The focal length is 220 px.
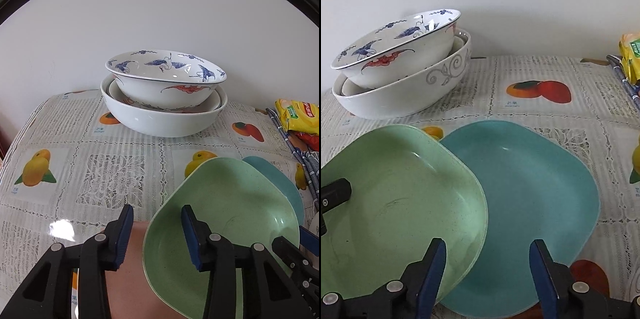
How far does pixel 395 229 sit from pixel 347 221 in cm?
4.5

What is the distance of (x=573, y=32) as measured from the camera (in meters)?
0.319

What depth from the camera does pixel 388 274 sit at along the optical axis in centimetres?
12.4

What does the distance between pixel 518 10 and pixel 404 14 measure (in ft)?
0.625

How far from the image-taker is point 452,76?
0.236m

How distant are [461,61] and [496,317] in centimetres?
24.6

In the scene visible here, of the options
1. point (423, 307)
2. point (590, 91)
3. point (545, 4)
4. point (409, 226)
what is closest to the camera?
point (423, 307)

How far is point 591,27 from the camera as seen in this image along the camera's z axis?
30.5cm

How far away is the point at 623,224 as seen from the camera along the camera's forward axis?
0.151 metres

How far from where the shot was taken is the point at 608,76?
0.958 feet

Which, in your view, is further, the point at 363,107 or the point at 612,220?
the point at 363,107

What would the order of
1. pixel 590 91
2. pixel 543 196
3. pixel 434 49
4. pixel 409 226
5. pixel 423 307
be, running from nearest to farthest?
pixel 423 307
pixel 409 226
pixel 543 196
pixel 434 49
pixel 590 91

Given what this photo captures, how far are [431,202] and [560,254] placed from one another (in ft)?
0.311

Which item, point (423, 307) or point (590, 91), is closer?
point (423, 307)

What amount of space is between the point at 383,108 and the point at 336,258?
16.2 cm

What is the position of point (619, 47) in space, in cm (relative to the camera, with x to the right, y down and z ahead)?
(22.4, -19.4, 28.0)

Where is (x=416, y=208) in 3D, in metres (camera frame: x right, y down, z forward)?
(-0.046, 0.033, 0.150)

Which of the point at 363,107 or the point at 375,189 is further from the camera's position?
the point at 363,107

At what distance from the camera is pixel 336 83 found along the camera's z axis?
0.249 m

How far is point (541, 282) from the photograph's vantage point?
0.266 ft

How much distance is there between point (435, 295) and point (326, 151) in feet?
0.932

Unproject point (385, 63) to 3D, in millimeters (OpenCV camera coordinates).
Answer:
(-98, -102, 201)

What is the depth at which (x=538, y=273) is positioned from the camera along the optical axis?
0.088m
